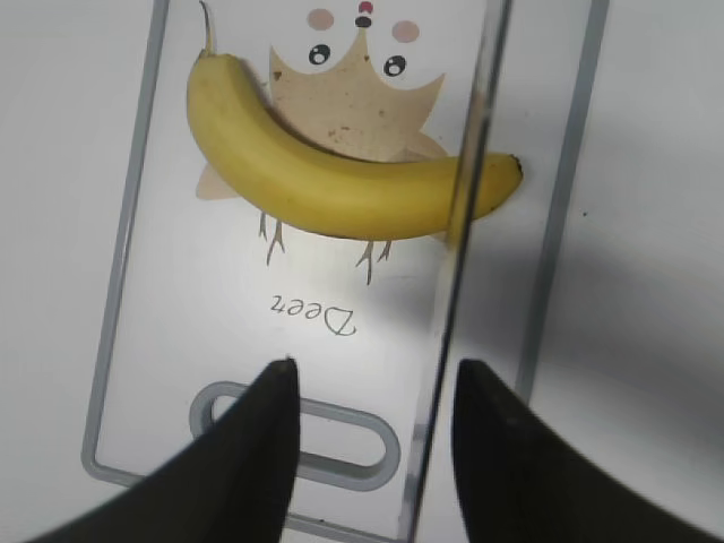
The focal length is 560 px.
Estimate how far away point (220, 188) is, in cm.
28.9
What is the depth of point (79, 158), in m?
0.304
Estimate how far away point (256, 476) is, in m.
0.084
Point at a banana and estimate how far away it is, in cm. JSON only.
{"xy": [322, 192], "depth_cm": 25.3}
